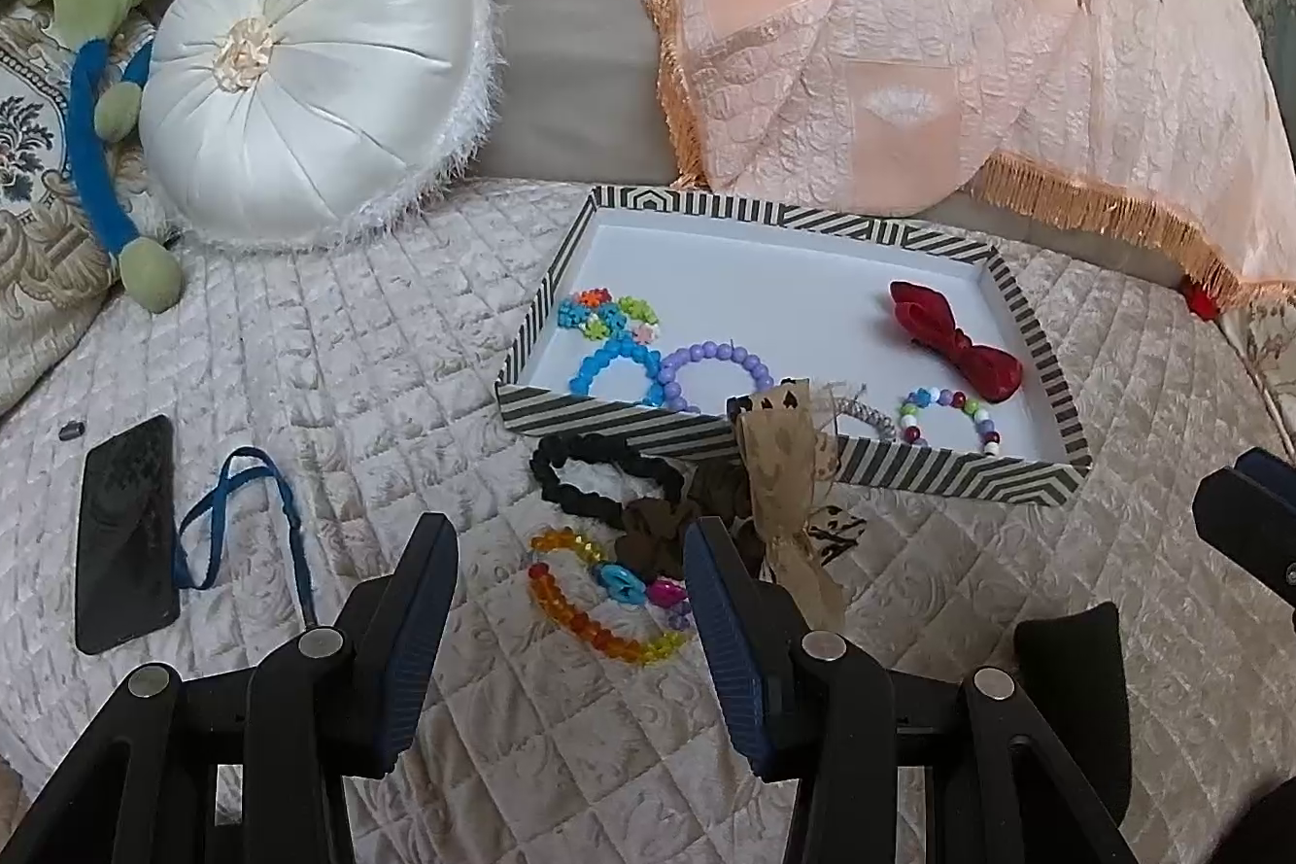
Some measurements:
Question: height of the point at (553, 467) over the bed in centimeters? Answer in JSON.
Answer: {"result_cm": 0.0}

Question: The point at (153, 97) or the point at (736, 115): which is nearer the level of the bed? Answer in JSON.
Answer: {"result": "point at (736, 115)"}

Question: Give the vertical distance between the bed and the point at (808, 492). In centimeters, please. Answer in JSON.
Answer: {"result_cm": 6.5}

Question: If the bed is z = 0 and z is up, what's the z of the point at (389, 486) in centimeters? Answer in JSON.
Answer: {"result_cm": 0.0}

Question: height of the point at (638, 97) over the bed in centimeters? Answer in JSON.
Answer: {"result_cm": 7.1}

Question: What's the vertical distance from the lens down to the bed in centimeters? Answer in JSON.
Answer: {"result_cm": 23.9}

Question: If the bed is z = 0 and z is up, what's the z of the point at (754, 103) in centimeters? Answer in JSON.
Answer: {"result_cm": 8.7}

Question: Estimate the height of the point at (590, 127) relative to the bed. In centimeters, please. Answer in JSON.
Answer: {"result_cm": 3.6}

